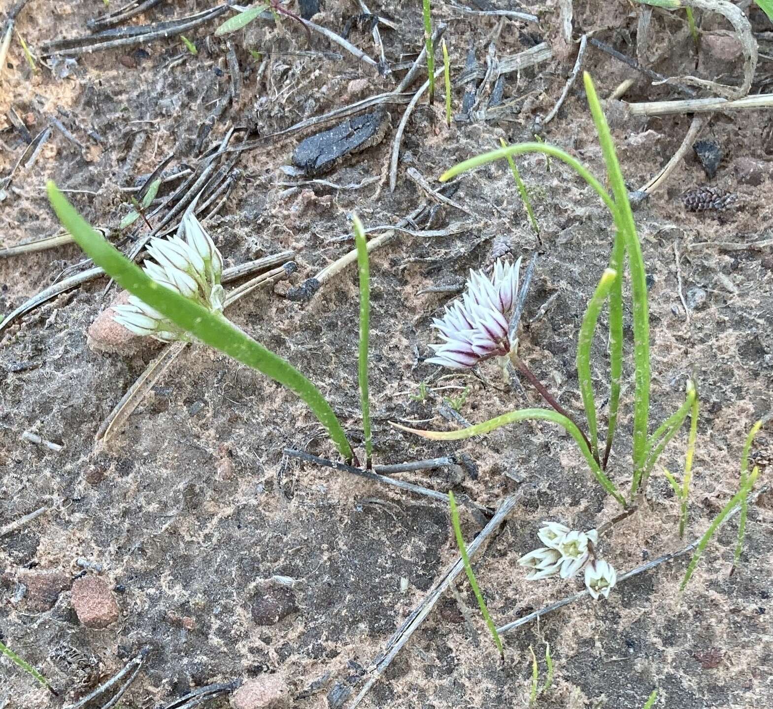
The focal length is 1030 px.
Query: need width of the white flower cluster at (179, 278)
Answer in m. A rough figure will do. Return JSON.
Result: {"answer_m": 0.03}
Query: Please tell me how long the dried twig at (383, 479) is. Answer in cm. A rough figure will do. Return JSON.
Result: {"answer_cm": 6}
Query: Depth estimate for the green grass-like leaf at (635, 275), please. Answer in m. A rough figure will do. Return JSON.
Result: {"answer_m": 0.23}
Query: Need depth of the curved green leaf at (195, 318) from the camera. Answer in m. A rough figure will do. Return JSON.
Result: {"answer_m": 0.21}
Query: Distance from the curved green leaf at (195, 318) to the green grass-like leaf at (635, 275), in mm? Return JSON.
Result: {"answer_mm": 95}
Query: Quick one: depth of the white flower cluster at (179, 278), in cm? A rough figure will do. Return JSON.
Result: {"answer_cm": 25}
